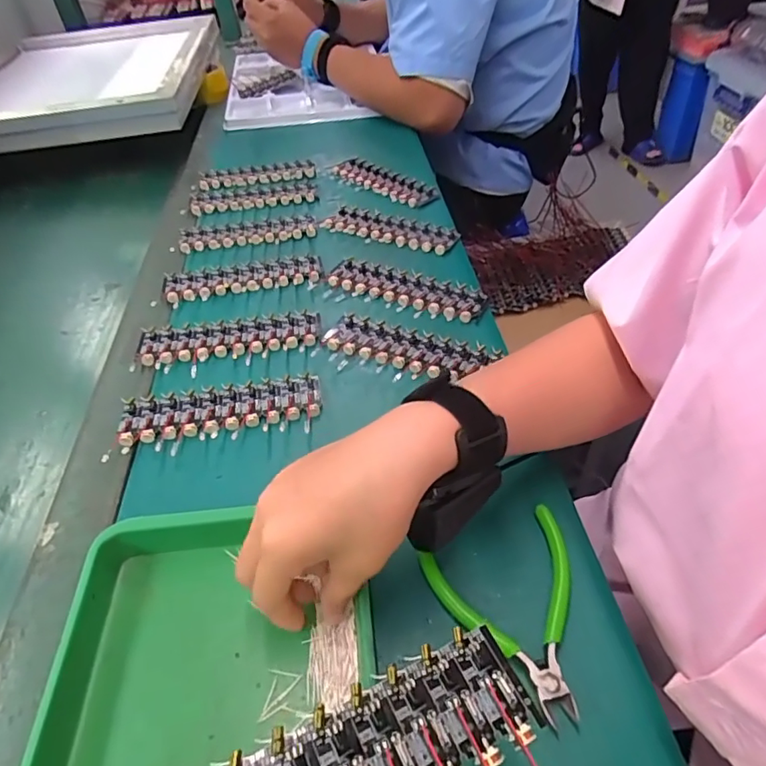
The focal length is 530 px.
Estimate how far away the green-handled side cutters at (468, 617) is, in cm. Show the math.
Edges: (418, 553), (578, 723)
Real size ≈ 13.3 cm
Apparent size = sqrt((578 - 418)^2 + (723 - 553)^2) = 233 px
Depth = focal length * real size / apparent size = 530 * 13.3 / 233 = 30.3 cm
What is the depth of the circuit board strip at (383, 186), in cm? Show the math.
Edges: (335, 165), (433, 201)
Real size ≈ 13.5 cm
Apparent size = sqrt((433 - 335)^2 + (201 - 165)^2) = 104 px
Depth = focal length * real size / apparent size = 530 * 13.5 / 104 = 68.8 cm
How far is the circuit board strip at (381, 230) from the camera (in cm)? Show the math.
Edges: (328, 216), (456, 244)
Real size ≈ 14.8 cm
Apparent size = sqrt((456 - 328)^2 + (244 - 216)^2) = 131 px
Depth = focal length * real size / apparent size = 530 * 14.8 / 131 = 59.9 cm
